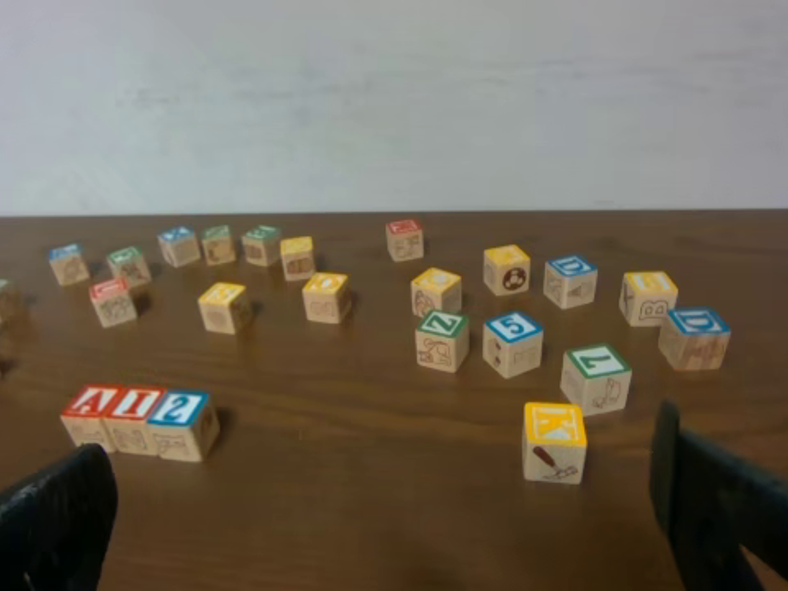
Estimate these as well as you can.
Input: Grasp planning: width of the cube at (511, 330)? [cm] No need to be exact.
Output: 4 cm
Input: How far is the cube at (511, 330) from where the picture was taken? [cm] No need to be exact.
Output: 36 cm or so.
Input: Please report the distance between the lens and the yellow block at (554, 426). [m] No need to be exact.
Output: Depth: 0.29 m.
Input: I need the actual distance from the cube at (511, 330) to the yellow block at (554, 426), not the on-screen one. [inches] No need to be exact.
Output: It comes to 4 in.
